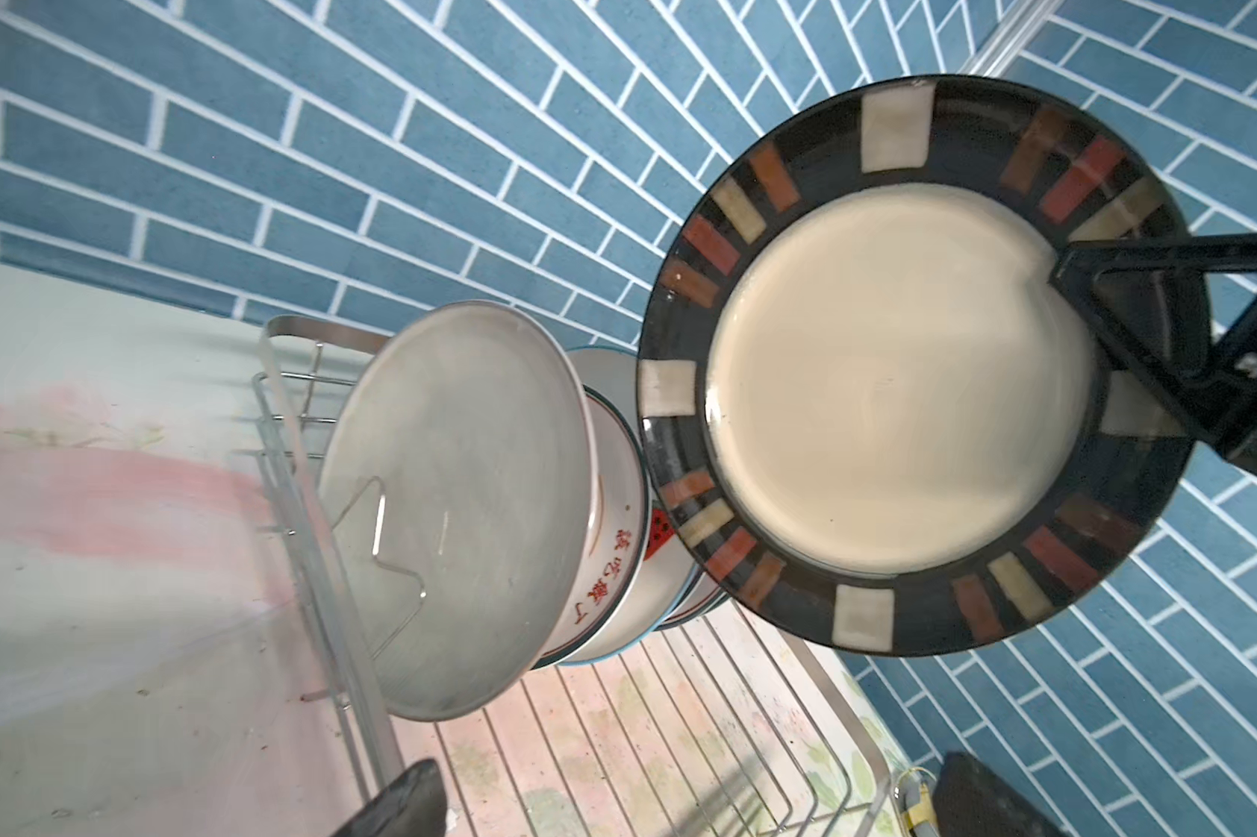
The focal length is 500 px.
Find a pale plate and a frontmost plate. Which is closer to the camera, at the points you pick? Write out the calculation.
Pale plate: at (462, 424), depth ≈ 28.2 cm
Frontmost plate: at (984, 136), depth ≈ 18.2 cm
Compare the depths: 18.2 < 28.2
Answer: frontmost plate
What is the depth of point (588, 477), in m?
0.230
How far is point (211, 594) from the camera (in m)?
0.277
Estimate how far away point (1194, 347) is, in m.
0.159
